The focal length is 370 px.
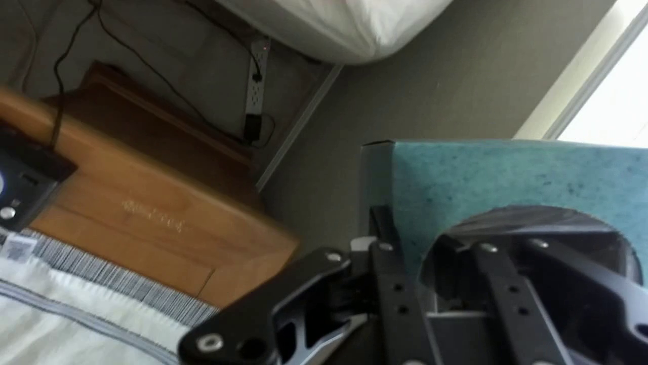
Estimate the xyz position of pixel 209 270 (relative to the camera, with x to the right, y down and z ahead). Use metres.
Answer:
(-0.150, 0.110, 0.476)

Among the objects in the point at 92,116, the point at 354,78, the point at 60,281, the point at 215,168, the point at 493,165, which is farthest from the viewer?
the point at 354,78

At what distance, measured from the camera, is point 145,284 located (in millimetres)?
454

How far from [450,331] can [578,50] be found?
1.301 feet

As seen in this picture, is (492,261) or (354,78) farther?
(354,78)

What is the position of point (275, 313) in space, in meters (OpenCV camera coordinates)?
(-0.013, 0.032, 0.093)

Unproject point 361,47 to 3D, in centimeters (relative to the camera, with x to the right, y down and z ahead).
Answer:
(4.3, -16.8, 45.3)

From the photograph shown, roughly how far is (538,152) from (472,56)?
441 mm

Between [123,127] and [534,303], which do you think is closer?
[534,303]

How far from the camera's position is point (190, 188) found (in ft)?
1.44

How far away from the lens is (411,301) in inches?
3.59

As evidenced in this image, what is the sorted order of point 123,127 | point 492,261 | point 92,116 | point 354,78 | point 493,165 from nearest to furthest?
1. point 492,261
2. point 493,165
3. point 92,116
4. point 123,127
5. point 354,78

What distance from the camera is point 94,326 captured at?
44.9cm

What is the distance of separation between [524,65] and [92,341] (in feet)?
2.00

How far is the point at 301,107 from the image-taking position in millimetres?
1084

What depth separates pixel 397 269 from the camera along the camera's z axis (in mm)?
107

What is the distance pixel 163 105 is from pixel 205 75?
14.2cm

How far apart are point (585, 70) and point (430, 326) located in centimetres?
39.5

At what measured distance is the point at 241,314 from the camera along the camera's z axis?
3.66 inches

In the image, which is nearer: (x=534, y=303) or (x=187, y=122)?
(x=534, y=303)

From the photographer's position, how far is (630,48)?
0.37 m

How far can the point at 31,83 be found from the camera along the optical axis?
880 millimetres

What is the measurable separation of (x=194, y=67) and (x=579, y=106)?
0.89 meters
